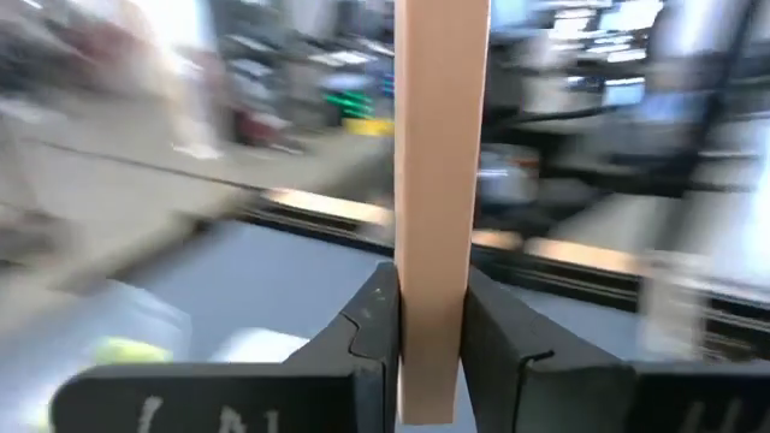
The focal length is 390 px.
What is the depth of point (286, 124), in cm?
431.6
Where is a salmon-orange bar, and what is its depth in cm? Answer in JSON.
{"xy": [439, 181], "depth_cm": 7.6}
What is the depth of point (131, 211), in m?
2.890
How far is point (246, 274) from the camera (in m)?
0.639
